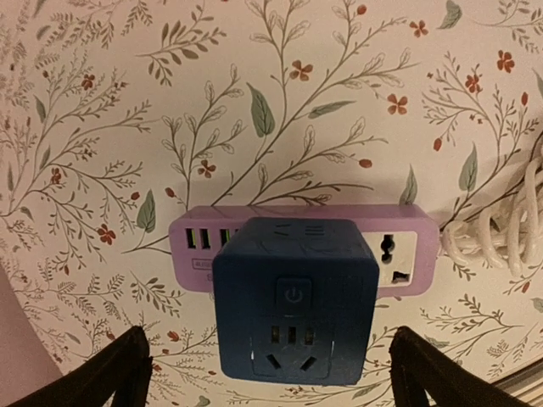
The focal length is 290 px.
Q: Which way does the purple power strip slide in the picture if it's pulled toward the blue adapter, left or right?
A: Right.
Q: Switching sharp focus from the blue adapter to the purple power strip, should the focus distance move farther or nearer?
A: Farther.
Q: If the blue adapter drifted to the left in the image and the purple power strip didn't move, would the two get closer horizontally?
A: Yes.
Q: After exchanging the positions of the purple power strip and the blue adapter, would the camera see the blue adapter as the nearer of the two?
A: No.
